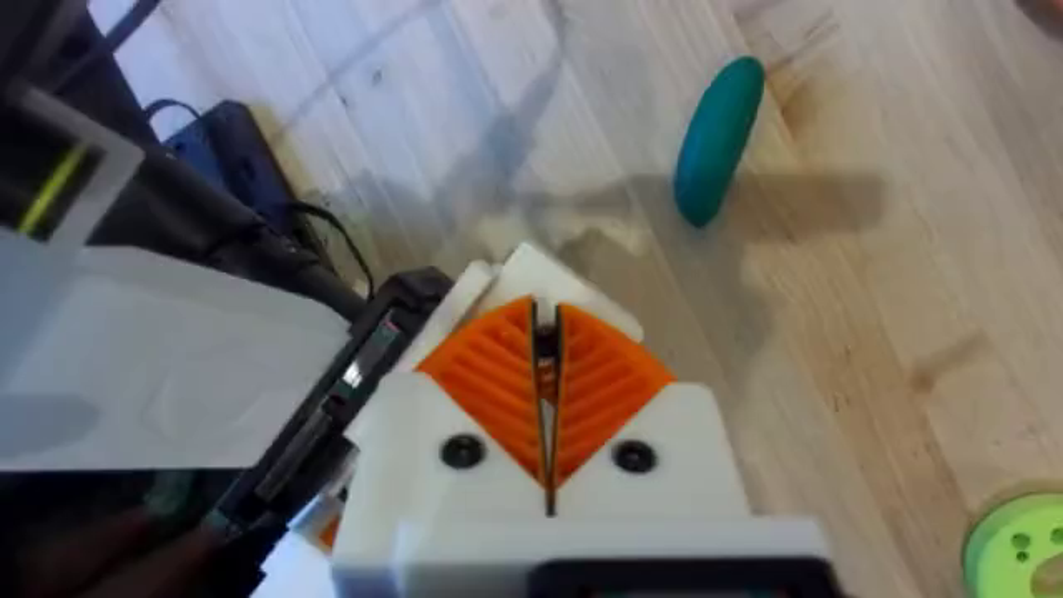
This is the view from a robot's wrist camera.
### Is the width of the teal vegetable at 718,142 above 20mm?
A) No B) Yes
B

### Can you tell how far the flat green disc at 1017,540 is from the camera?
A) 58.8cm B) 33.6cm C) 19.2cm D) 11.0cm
B

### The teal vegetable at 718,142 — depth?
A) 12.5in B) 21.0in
A

